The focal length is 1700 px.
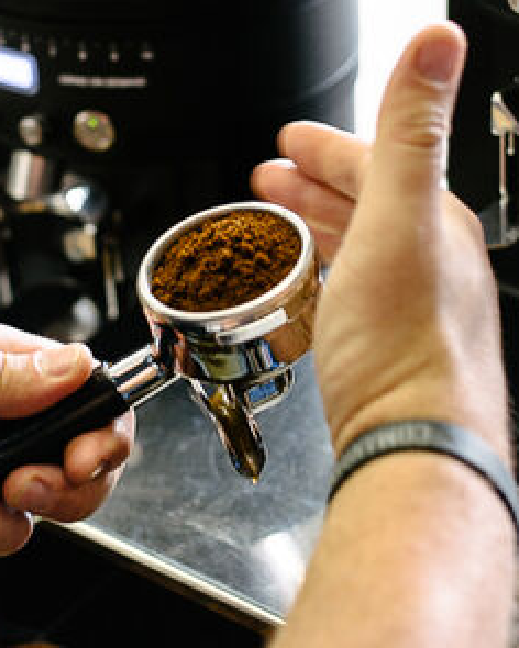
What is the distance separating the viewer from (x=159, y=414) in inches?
49.0

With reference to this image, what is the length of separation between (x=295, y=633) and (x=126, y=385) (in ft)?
0.96

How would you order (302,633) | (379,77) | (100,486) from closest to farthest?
(302,633)
(100,486)
(379,77)

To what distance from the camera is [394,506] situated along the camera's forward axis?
2.21 feet

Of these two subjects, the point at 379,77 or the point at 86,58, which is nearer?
the point at 86,58

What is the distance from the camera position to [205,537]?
1.11m

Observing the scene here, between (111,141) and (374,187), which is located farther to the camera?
(111,141)

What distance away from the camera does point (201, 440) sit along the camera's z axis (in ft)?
3.98

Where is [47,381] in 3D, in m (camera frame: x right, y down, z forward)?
(-0.11, 0.03, 0.91)

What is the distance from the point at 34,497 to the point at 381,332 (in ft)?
0.90

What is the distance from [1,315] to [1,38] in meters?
0.24

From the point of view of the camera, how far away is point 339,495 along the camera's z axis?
2.32 ft

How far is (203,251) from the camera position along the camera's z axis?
0.90 meters

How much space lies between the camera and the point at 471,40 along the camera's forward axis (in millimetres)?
1108

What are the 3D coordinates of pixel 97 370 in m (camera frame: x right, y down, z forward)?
(-0.09, 0.03, 0.93)

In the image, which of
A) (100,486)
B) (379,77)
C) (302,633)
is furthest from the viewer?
(379,77)

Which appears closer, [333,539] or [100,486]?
[333,539]

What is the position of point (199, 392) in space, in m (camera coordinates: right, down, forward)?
(-0.03, 0.04, 0.91)

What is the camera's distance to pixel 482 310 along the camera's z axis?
2.52ft

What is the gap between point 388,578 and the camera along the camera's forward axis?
643mm

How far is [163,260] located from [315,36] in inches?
12.8

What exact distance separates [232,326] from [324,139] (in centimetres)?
12

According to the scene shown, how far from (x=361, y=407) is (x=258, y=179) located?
0.77ft
